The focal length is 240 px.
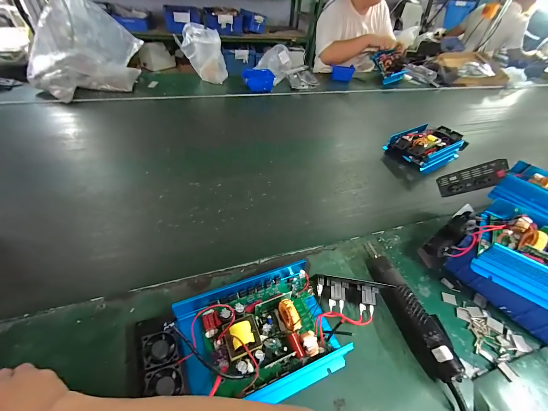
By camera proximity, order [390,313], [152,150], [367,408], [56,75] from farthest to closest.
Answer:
[152,150] → [56,75] → [390,313] → [367,408]

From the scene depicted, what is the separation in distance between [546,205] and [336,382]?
21.07 inches

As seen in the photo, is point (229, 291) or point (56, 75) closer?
point (229, 291)

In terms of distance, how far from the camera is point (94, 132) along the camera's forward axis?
3.238 feet

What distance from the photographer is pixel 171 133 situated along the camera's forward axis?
1.22 metres

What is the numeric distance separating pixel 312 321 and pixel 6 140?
1.19 meters

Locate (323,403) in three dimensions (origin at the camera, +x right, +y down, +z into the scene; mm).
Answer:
(67, 269, 326)

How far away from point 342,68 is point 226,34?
5.093 feet

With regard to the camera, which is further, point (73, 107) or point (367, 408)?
point (73, 107)

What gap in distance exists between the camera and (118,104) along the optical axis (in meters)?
0.98

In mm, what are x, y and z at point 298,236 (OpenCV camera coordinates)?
(60, 78, 599)

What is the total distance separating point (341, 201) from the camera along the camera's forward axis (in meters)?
0.64

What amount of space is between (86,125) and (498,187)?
1.32 metres

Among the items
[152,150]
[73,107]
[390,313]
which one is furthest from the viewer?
[152,150]

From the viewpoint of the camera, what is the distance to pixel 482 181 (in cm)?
56.7

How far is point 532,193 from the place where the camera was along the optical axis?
492 mm

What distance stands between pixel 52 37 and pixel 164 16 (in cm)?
162.1

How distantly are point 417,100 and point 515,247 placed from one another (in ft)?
3.65

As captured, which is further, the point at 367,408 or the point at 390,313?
the point at 390,313

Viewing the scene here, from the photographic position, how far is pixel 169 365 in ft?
0.99

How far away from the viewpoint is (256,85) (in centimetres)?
101.9

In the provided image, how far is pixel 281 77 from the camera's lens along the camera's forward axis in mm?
1168

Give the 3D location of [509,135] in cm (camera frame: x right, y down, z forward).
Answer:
(193.2, -57.9, 197.8)
